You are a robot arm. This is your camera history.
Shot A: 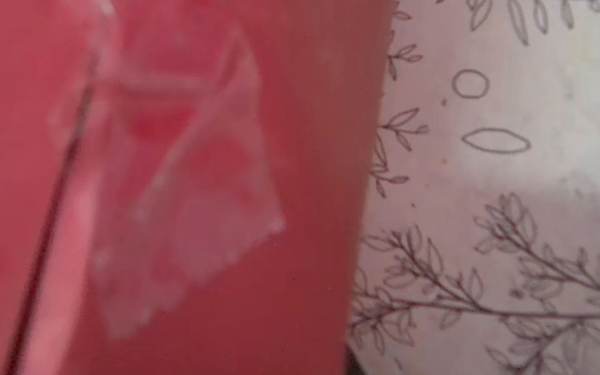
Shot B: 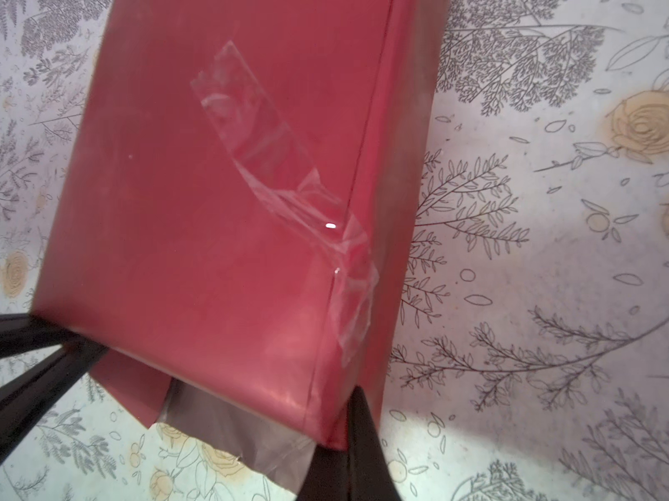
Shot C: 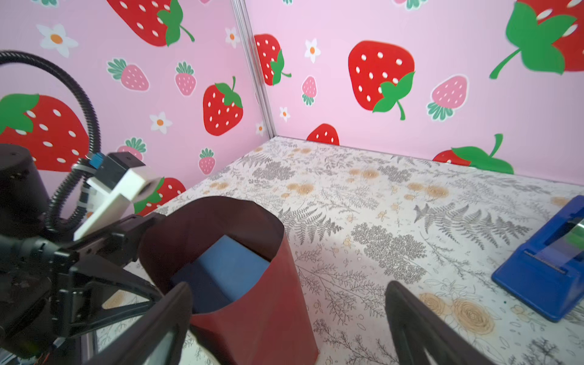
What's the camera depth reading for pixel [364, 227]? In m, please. roughly 0.398 m
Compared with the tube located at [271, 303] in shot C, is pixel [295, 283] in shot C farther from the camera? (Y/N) Y
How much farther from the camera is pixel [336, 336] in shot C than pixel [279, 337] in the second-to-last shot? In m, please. 0.187 m
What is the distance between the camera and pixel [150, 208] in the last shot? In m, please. roughly 0.684 m
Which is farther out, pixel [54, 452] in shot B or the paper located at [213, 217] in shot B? pixel [54, 452] in shot B
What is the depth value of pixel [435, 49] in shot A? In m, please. roughly 0.105 m
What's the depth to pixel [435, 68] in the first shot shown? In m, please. roughly 0.104 m
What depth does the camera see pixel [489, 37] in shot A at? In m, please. roughly 0.101 m
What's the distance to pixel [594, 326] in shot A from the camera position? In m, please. roughly 0.096 m
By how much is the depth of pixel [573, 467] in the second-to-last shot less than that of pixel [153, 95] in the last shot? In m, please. 0.518 m
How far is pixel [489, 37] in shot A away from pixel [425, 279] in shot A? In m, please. roughly 0.046 m
